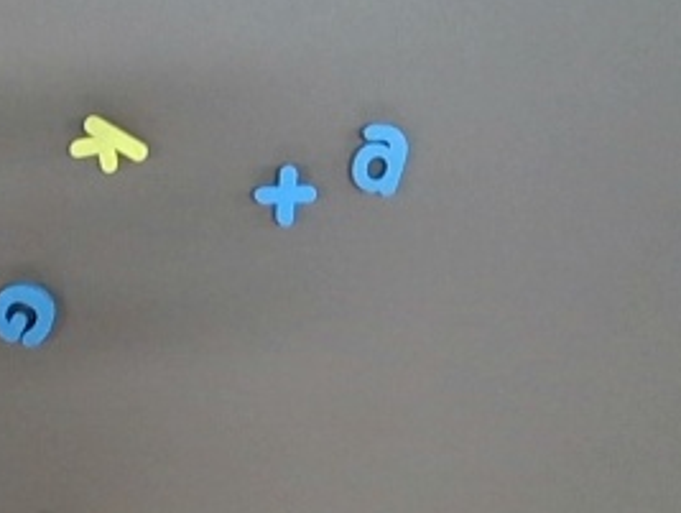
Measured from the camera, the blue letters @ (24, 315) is 481 millimetres away.
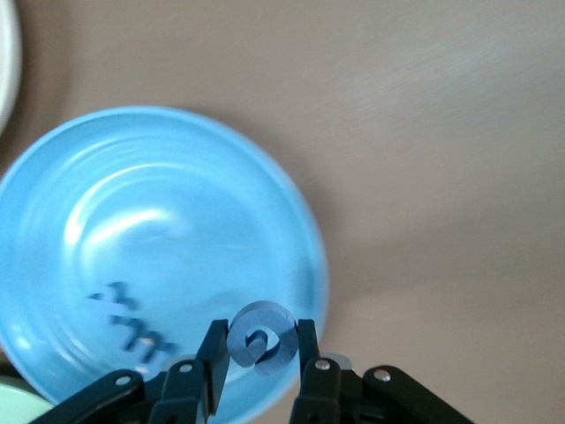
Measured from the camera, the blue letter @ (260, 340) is 146 millimetres away.
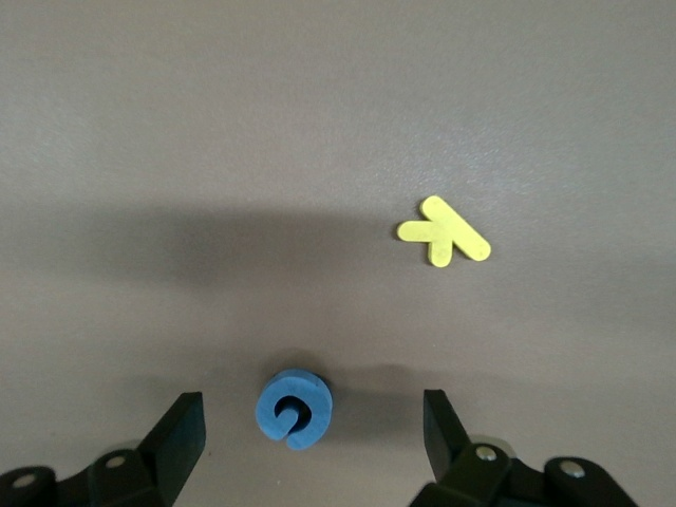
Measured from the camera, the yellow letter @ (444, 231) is 161 millimetres away.
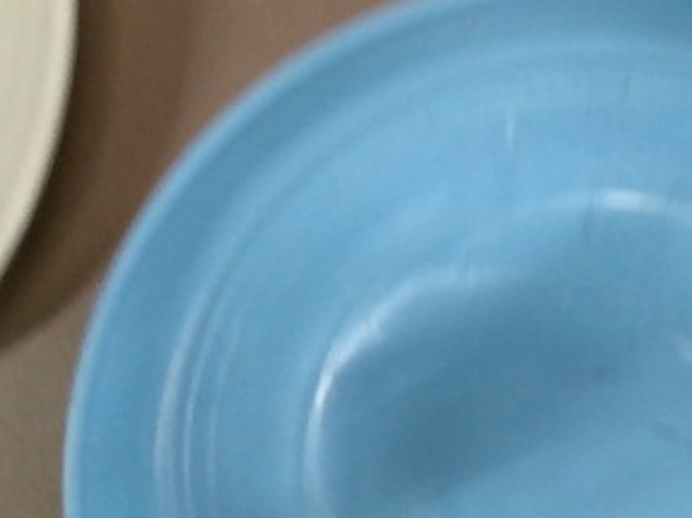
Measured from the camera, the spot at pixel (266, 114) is 165 millimetres away.
